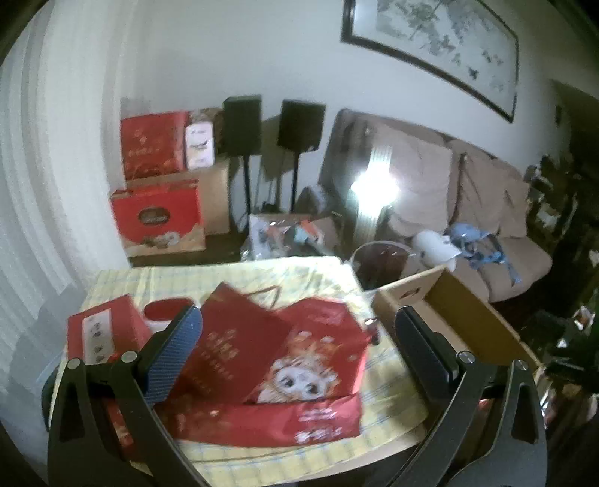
> Which one is deeper in the image, the bench at x=299, y=273 or pixel x=182, y=205?
pixel x=182, y=205
> 9 in: is pixel x=292, y=322 farther than that from the camera? Answer yes or no.
yes
> Need depth of pixel x=181, y=292 from the camera. Report lengths in inches.
roughly 15.5 in
> Let me know whether pixel x=344, y=198 is farther from the camera than 96 in. Answer yes or no.
no
